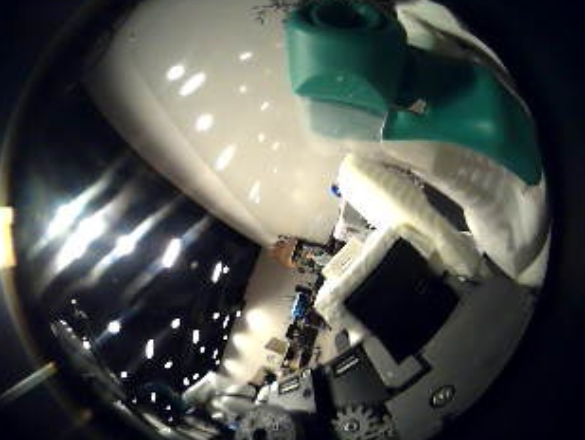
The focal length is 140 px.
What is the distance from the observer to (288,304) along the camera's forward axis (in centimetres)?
513.9

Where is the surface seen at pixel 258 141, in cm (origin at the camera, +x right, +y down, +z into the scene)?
(-22.1, -51.1, 85.5)

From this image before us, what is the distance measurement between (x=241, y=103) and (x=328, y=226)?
147.8cm

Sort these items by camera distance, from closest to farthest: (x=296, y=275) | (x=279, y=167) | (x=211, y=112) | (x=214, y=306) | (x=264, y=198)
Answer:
(x=211, y=112) → (x=279, y=167) → (x=264, y=198) → (x=214, y=306) → (x=296, y=275)

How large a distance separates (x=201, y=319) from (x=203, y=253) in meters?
2.433

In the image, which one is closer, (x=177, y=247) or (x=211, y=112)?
(x=211, y=112)

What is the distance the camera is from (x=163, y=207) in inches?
98.97

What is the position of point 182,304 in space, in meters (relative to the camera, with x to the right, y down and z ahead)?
(-3.103, 2.440, 3.102)

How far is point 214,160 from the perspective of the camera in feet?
3.825

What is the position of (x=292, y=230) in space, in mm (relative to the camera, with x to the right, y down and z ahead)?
(1, 163, 2252)

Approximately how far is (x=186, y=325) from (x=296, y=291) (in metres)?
3.886

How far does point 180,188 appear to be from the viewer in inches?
107.47

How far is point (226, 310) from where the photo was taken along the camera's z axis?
484.5 centimetres

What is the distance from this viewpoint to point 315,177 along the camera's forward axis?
3.341ft

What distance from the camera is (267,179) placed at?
3.990 ft

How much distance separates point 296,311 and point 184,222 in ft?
14.163

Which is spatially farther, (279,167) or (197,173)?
(197,173)

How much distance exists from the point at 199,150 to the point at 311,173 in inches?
39.96

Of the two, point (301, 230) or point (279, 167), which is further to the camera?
point (301, 230)

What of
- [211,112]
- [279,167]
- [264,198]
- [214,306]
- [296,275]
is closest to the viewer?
[211,112]

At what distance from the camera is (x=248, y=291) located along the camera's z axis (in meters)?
5.791

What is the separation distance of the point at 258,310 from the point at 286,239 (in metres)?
4.342

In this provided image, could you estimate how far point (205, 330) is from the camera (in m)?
3.847
